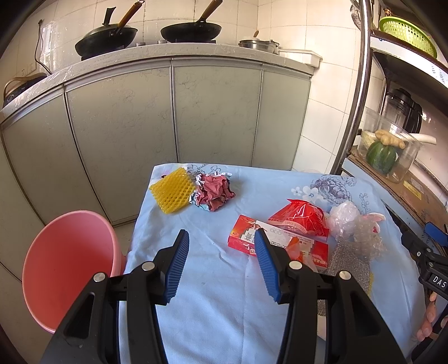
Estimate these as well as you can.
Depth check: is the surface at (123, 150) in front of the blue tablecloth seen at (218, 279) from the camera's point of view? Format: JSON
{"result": false}
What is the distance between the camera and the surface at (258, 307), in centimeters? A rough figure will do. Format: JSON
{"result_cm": 16}
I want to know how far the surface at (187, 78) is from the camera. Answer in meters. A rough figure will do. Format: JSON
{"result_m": 0.52}
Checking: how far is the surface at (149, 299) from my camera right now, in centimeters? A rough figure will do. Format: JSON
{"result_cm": 6}
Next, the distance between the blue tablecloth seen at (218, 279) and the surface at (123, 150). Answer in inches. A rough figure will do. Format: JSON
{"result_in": 23}
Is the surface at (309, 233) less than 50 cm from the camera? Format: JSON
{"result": true}
